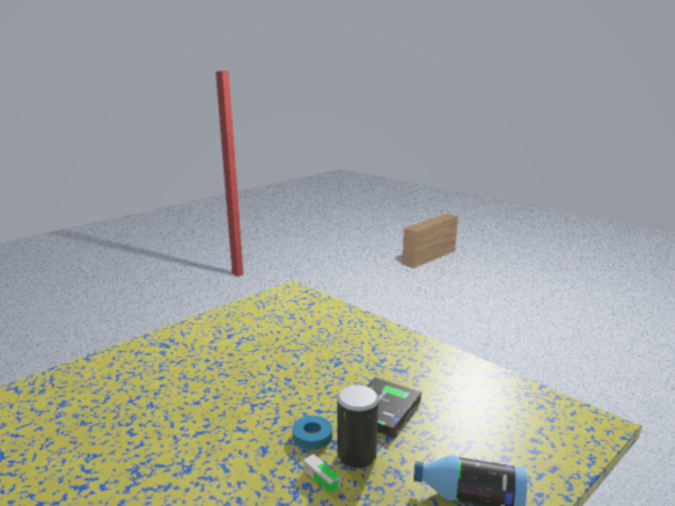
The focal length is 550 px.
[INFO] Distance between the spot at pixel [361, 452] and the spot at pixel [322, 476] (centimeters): 7 centimetres
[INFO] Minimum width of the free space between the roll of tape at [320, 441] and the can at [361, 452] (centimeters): 2 centimetres
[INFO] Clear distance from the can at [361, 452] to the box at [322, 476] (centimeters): 3 centimetres
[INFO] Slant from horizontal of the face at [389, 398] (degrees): 0°
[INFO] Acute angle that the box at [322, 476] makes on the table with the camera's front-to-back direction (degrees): 42°
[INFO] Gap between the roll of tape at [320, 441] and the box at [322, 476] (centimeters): 4 centimetres
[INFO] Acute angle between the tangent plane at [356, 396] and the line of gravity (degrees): 90°
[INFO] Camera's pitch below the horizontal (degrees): 20°
